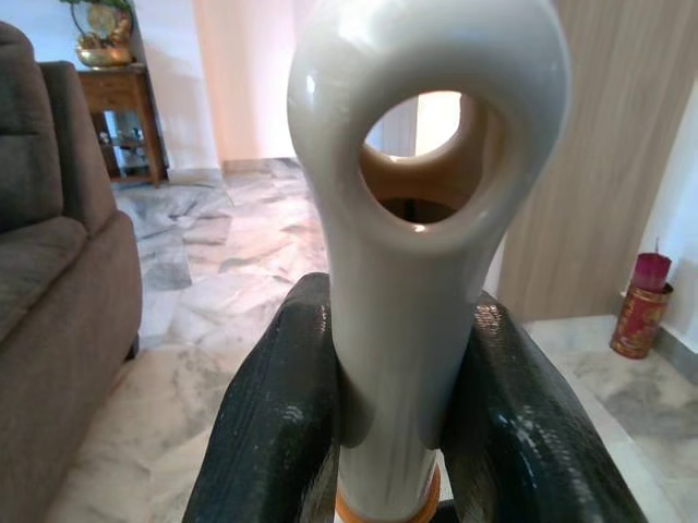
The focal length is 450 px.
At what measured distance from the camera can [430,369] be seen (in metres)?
0.06

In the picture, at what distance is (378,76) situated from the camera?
0.206 feet

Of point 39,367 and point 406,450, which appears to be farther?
point 39,367

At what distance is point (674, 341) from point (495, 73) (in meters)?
1.43

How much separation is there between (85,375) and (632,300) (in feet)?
4.35

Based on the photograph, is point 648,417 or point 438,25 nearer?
point 438,25

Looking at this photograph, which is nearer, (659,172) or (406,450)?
(406,450)

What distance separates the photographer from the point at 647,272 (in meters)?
1.13

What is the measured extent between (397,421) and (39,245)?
97.5cm

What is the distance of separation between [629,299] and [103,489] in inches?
52.81

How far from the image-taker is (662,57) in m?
1.05

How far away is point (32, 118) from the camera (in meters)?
0.85

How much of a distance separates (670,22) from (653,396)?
88.9cm

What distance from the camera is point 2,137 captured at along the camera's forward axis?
83.3cm

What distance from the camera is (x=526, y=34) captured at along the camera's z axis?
0.06 m

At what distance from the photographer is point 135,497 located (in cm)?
89.7

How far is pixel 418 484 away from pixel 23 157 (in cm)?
102.7

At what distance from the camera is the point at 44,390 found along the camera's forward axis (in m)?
0.81

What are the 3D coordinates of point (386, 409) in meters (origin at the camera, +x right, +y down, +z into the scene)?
(0.005, 0.023, 0.069)

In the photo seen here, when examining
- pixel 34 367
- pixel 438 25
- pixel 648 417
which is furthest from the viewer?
pixel 648 417

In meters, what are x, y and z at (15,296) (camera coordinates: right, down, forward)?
(-0.598, 0.066, 0.780)

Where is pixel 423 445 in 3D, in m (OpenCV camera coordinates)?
(0.012, 0.032, 0.077)

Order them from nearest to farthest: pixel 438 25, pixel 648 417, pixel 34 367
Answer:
pixel 438 25 → pixel 34 367 → pixel 648 417
